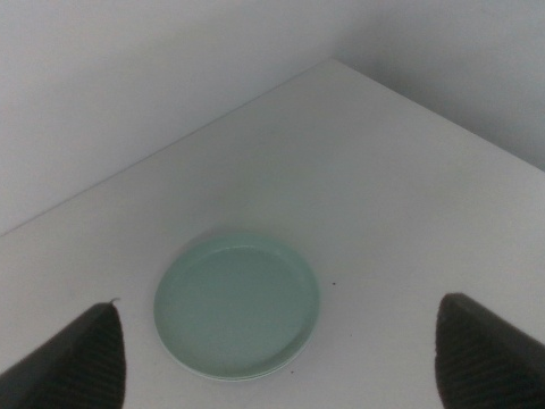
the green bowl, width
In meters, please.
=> 0.191
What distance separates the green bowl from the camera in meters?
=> 0.622
